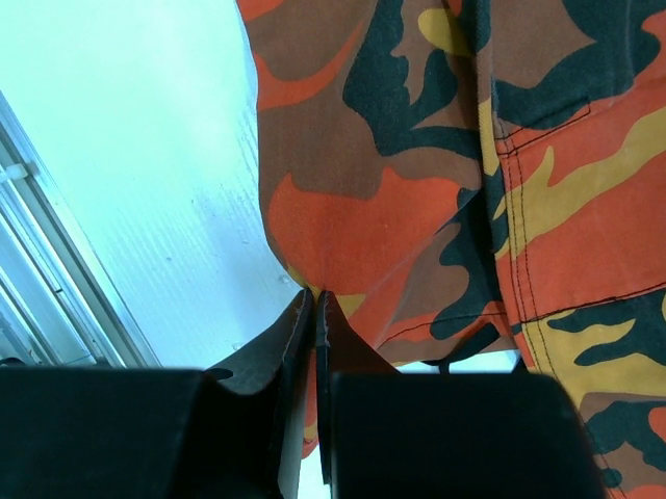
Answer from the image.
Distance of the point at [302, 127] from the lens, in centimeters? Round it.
19 cm.
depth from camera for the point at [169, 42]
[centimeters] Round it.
Its depth is about 20 cm.
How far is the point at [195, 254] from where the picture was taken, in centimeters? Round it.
I'd estimate 23 cm.
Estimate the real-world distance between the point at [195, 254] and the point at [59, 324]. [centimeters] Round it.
Roughly 11 cm.
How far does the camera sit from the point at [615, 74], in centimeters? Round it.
That's 17 cm.
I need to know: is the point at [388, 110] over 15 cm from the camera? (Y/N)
Y.
